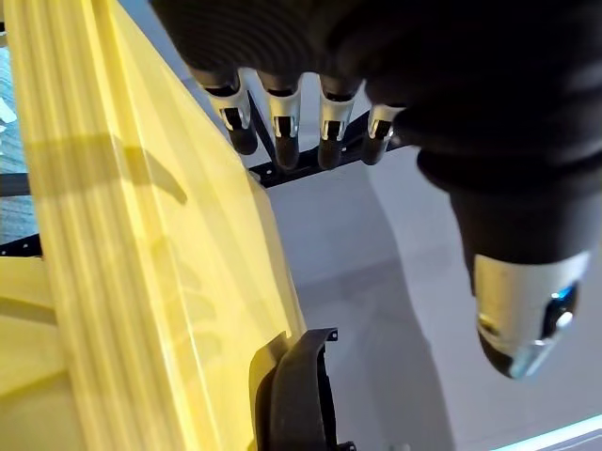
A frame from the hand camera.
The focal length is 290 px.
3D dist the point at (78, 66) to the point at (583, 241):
183 millimetres.
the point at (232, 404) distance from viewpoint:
142 millimetres.
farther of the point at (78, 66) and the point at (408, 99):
The point at (78, 66).
